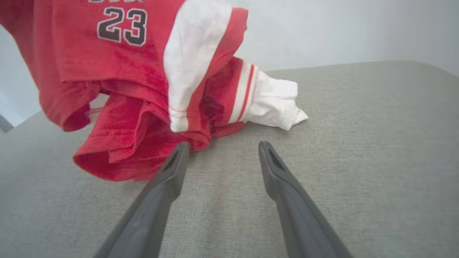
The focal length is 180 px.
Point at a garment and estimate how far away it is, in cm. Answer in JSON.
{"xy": [136, 78], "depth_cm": 14.7}
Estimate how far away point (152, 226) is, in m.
0.06
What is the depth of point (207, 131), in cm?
18.5
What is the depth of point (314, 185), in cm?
16.8
